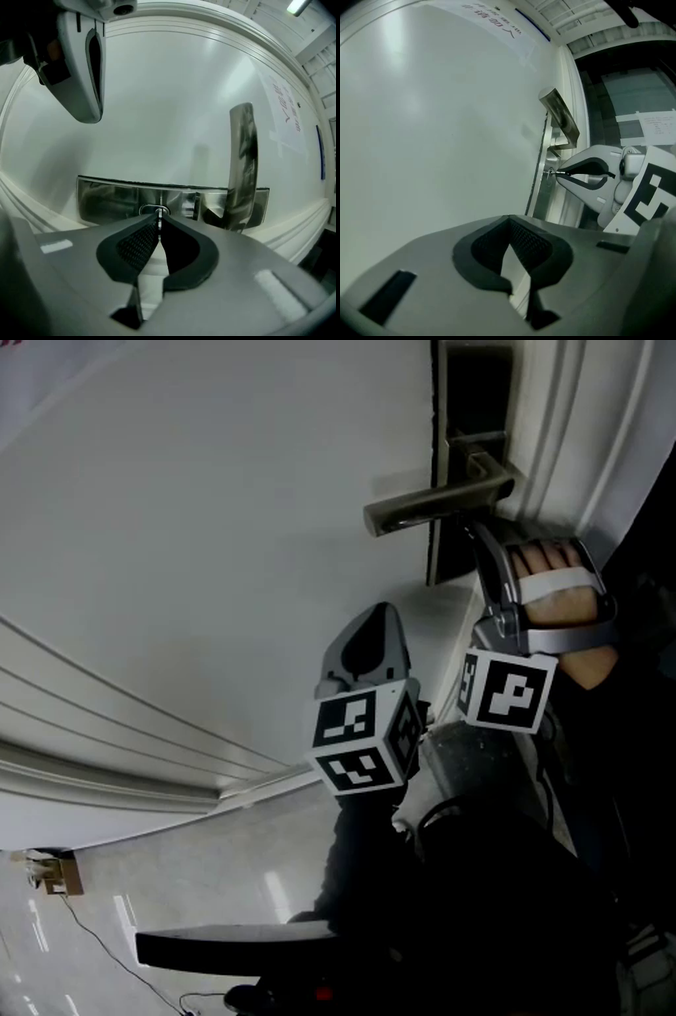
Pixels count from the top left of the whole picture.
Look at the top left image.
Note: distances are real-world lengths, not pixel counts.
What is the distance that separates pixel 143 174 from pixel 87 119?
3.75 inches

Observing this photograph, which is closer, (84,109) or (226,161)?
(84,109)

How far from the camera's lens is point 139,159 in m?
0.131

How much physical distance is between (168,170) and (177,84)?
5.69 inches

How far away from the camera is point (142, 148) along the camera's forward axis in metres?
0.132

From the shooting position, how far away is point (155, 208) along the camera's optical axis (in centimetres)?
11.8

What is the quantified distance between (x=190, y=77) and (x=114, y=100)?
0.457 feet

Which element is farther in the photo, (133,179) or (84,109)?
(133,179)

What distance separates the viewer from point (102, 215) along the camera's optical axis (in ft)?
0.380

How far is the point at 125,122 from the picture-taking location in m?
0.131

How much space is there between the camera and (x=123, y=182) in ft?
0.425

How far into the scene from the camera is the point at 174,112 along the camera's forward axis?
13.5 cm

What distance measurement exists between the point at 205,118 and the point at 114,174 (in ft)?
0.524

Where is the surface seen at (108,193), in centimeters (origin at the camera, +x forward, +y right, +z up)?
(11.8, -8.0, -3.4)

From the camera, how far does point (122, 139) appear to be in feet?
0.428

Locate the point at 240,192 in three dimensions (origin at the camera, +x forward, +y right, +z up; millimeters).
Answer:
(72, 61, -20)

